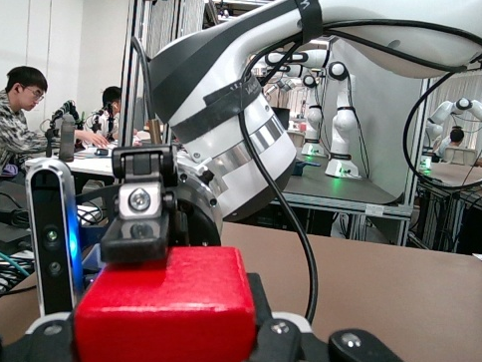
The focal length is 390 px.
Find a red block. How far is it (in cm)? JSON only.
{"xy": [171, 319], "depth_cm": 10.1}
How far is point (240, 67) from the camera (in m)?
0.39
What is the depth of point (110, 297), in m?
0.11
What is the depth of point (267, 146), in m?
0.39
